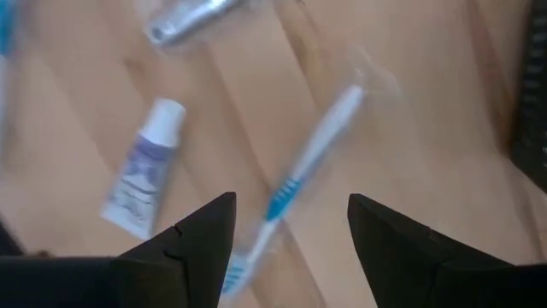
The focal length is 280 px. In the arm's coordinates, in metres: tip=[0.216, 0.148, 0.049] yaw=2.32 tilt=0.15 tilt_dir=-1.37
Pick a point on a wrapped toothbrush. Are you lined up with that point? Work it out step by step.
Wrapped toothbrush: pixel (312, 158)
Where the gripper would land: (301, 162)
Gap right in the image ≈ 0.006 m
Gap up in the image ≈ 0.002 m
Image right, in the arm's axes = (cos(yaw), sin(yaw)) = (cos(2.32), sin(2.32)) = (-0.681, 0.732)
Image up, in the arm's axes = (-sin(yaw), cos(yaw)) = (-0.732, -0.681)
Move = gap right × image right + gap up × image up = 0.006 × (-0.681, 0.732) + 0.002 × (-0.732, -0.681) = (-0.006, 0.003) m
Target = tip + move = (0.216, 0.148) + (-0.006, 0.003) = (0.210, 0.151) m
Length of the move = √((-0.006)² + 0.003²) = 0.007 m
Lined up (within 0.02 m)? 0.007 < 0.02, so yes
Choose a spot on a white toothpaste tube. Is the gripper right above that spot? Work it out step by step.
White toothpaste tube: pixel (146, 174)
Where the gripper would land: (301, 162)
Gap right in the image ≈ -0.088 m
Gap up in the image ≈ -0.007 m
Image right, in the arm's axes = (cos(yaw), sin(yaw)) = (cos(2.32), sin(2.32)) = (-0.681, 0.732)
Image up, in the arm's axes = (-sin(yaw), cos(yaw)) = (-0.732, -0.681)
Move = gap right × image right + gap up × image up = -0.088 × (-0.681, 0.732) + (-0.007) × (-0.732, -0.681) = (0.065, -0.060) m
Target = tip + move = (0.216, 0.148) + (0.065, -0.060) = (0.281, 0.088) m
Length of the move = √(0.065² + (-0.060)²) = 0.088 m
Lined up (within 0.02 m)? 0.088 ≥ 0.02, so no
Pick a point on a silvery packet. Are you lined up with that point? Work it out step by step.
Silvery packet: pixel (192, 17)
Where the gripper would land: (301, 162)
Gap right in the image ≈ -0.058 m
Gap up in the image ≈ 0.077 m
Image right, in the arm's axes = (cos(yaw), sin(yaw)) = (cos(2.32), sin(2.32)) = (-0.681, 0.732)
Image up, in the arm's axes = (-sin(yaw), cos(yaw)) = (-0.732, -0.681)
Move = gap right × image right + gap up × image up = -0.058 × (-0.681, 0.732) + 0.077 × (-0.732, -0.681) = (-0.017, -0.095) m
Target = tip + move = (0.216, 0.148) + (-0.017, -0.095) = (0.199, 0.053) m
Length of the move = √((-0.017)² + (-0.095)²) = 0.097 m
Lined up (within 0.02 m)? 0.097 ≥ 0.02, so no
